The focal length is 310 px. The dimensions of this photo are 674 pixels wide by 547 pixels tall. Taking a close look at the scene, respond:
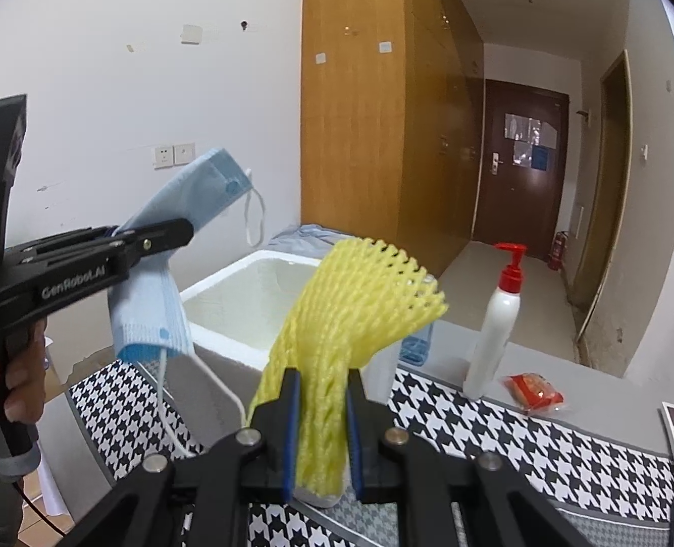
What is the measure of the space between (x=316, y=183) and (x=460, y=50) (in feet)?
5.700

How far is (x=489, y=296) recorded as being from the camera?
228.4 cm

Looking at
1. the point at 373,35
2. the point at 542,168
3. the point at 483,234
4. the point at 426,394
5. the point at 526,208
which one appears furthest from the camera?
the point at 483,234

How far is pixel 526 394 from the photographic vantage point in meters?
0.330

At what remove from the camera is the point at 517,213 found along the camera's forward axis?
10.556 feet

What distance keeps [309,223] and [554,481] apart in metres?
1.676

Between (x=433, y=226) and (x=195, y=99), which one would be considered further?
(x=433, y=226)

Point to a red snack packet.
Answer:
(533, 393)

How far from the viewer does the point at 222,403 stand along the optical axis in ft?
0.663

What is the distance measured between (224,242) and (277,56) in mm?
993

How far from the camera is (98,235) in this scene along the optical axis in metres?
0.161

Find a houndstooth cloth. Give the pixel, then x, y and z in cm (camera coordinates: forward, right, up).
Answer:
(523, 454), at (26.3, 22.0, -20.2)

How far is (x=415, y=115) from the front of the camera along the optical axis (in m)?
1.343

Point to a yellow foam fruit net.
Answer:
(361, 303)

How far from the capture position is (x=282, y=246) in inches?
60.59

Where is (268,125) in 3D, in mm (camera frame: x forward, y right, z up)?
(1372, -323, 730)

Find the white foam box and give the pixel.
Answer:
(240, 303)

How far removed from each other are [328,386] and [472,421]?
0.307 m

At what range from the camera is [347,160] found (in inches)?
58.65

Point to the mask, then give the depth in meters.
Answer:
(200,192), 0.180 meters

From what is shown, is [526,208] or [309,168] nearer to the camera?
[309,168]

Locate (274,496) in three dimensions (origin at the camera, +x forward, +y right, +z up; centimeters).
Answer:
(5.9, -1.5, -5.3)
